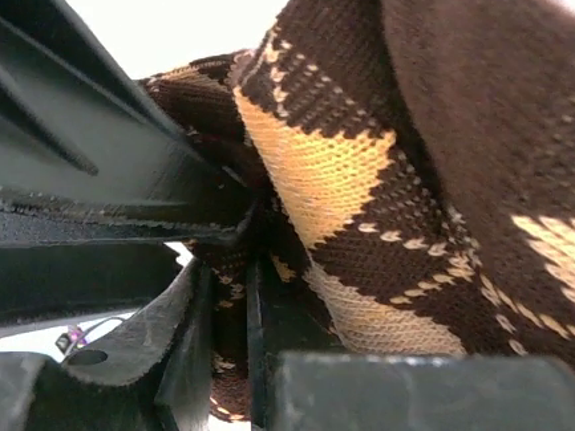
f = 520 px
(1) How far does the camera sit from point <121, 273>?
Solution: About 126mm
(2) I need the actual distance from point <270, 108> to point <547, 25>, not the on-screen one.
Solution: About 39mm
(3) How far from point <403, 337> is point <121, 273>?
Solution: About 68mm
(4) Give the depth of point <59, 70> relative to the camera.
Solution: About 95mm
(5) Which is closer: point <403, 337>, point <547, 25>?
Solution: Point <547, 25>
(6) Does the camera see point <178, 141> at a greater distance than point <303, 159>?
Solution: Yes
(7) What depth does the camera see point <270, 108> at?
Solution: About 81mm
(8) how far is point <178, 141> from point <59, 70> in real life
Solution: About 26mm
